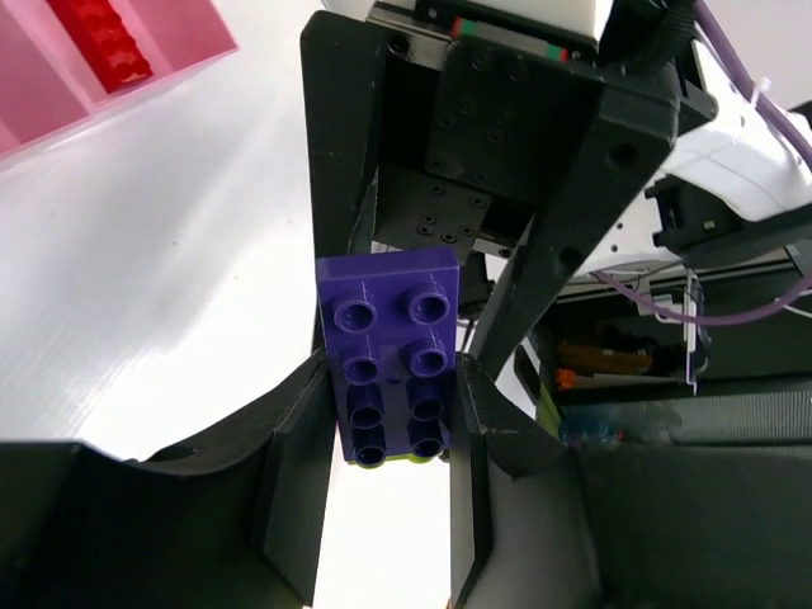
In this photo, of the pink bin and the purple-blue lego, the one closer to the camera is the purple-blue lego.
